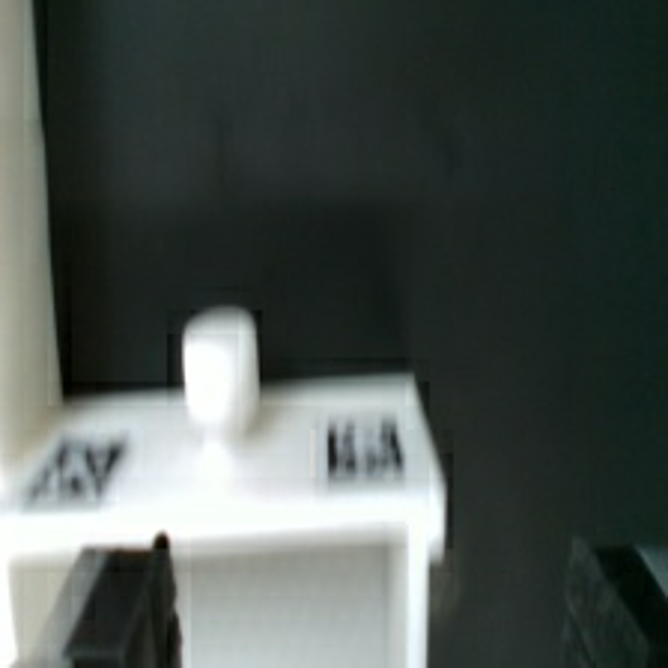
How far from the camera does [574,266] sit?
148 millimetres

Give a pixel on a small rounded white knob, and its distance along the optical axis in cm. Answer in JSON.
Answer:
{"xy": [219, 374], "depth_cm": 11.7}

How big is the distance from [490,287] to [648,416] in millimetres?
61

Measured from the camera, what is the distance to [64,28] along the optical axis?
0.13 metres

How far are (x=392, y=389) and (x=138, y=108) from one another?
0.09 m

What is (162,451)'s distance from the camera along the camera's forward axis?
0.13m

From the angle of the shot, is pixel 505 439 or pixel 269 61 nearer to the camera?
pixel 269 61

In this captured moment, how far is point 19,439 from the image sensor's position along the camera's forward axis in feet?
0.43

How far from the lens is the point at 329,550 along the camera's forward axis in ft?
0.53

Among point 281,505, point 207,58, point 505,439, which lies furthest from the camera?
point 505,439

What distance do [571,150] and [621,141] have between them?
1.5cm

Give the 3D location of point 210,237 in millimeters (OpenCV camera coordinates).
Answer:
(-39, -16, 143)

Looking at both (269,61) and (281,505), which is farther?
(269,61)

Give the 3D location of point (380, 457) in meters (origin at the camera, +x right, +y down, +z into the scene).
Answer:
(0.011, 0.019, 0.122)

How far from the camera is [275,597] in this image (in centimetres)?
16.5

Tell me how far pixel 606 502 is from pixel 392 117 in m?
0.11

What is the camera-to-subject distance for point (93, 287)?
145mm

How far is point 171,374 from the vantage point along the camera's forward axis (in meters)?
0.15
